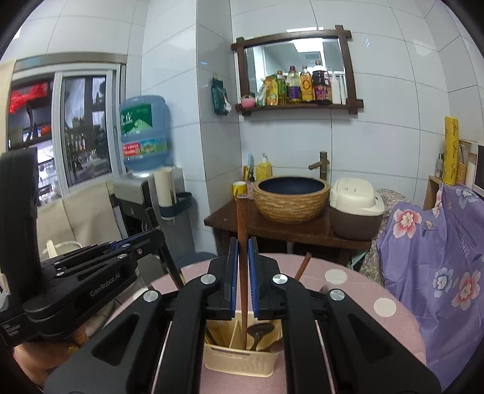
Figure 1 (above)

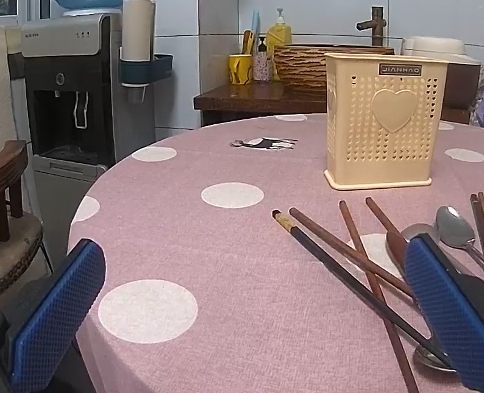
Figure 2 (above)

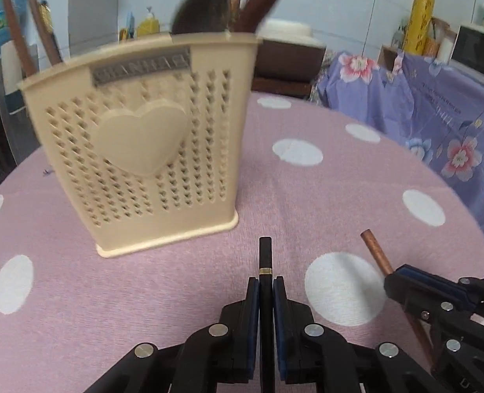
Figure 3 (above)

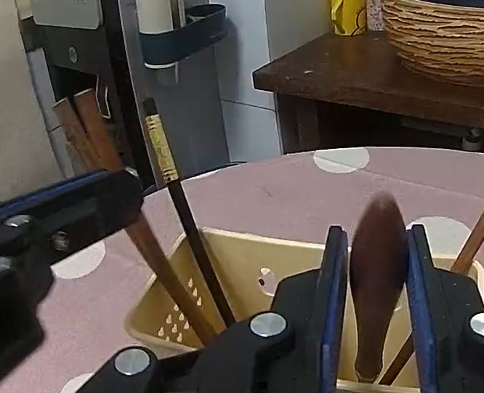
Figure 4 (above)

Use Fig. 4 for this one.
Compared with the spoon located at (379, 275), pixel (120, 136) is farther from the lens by 81 cm.
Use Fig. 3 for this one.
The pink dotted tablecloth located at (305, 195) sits 25 cm from the camera.
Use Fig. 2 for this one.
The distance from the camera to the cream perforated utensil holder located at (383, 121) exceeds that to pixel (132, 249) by 7 cm.
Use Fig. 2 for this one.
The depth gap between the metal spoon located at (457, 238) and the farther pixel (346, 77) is 7 cm.
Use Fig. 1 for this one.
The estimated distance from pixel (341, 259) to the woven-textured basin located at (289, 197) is 36 cm.
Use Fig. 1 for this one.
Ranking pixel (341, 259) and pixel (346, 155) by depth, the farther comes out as pixel (346, 155).
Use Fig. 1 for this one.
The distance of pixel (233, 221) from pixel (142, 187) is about 46 cm.
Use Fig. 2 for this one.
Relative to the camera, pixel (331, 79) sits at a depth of 40 cm.
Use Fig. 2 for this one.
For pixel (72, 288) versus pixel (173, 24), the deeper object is pixel (173, 24).
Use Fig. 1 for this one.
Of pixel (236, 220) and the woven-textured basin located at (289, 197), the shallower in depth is the woven-textured basin located at (289, 197).
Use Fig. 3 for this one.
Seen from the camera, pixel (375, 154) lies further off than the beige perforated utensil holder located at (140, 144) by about 21 cm.
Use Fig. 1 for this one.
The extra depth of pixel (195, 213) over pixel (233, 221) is 16 cm.
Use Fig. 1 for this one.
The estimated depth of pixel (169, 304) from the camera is 7 cm.
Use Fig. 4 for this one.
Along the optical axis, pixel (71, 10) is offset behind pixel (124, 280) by 36 cm.
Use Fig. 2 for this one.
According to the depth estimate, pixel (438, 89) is 38 cm from the camera.
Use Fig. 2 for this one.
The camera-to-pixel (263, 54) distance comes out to 126 cm.
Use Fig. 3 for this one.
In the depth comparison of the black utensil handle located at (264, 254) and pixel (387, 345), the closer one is pixel (387, 345).
